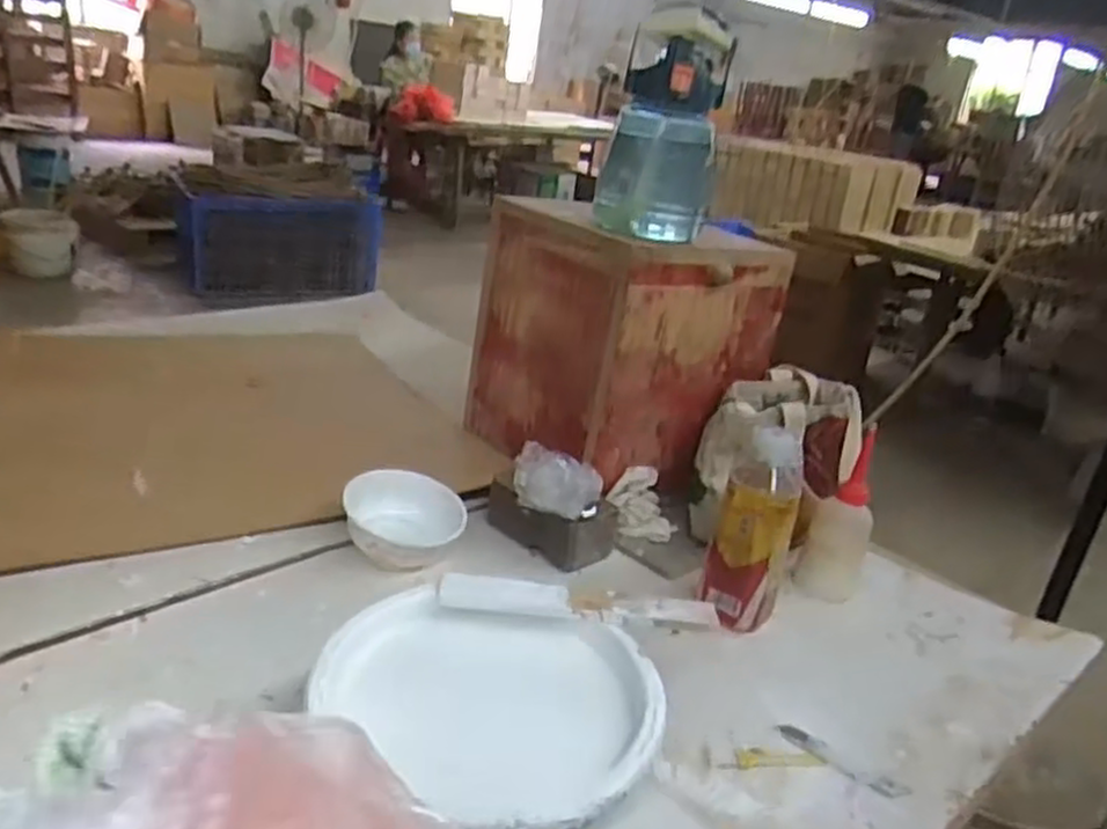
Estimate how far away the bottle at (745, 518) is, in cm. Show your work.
Edge pixels: (779, 427), (730, 631)
Real span across the line of sight ~ 18.9 cm
Apparent span = sqrt((779 - 730)**2 + (631 - 427)**2) = 210 px
Focal length ~ 860 px
Distance from the camera = focal length * real span / apparent span = 860 * 18.9 / 210 = 77.4 cm
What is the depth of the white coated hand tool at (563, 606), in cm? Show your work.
Edge pixels: (438, 589), (718, 617)
Real span across the line of sight ~ 20.5 cm
Apparent span = sqrt((718 - 438)**2 + (617 - 589)**2) = 281 px
Distance from the camera = focal length * real span / apparent span = 860 * 20.5 / 281 = 62.7 cm
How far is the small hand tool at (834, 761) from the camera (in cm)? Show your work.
Edge pixels: (775, 726), (902, 795)
Real span across the line of sight ~ 10.8 cm
Apparent span = sqrt((902 - 775)**2 + (795 - 726)**2) = 145 px
Distance from the camera = focal length * real span / apparent span = 860 * 10.8 / 145 = 64.1 cm
